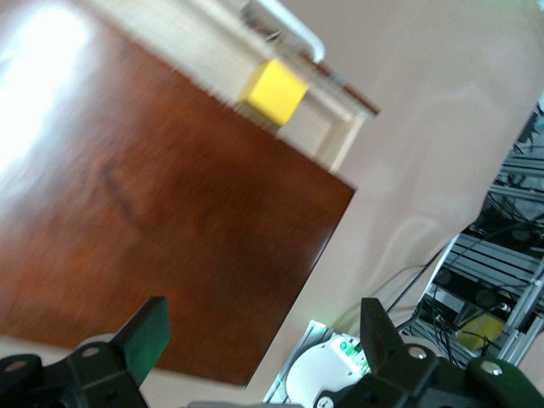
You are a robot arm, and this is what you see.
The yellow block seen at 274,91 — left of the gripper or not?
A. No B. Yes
A. No
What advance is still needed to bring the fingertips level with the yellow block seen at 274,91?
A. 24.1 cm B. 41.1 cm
A. 24.1 cm
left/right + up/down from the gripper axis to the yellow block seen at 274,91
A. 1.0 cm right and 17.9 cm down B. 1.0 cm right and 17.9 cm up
B. 1.0 cm right and 17.9 cm up
